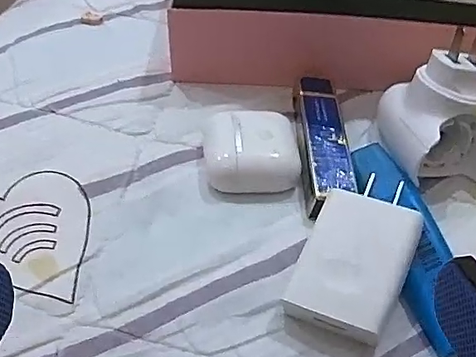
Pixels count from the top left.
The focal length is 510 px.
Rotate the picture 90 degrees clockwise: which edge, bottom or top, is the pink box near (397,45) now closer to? bottom
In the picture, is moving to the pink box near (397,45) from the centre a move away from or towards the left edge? away from
